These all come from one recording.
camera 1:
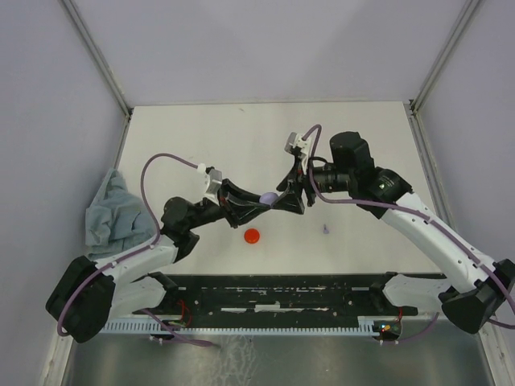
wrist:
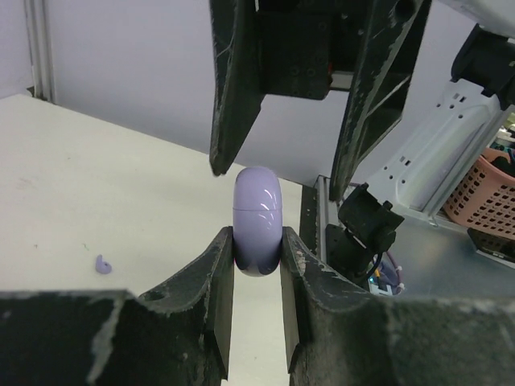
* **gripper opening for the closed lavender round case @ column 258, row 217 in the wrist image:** 19 mm
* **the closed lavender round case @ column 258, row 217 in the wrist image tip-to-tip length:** 44 mm
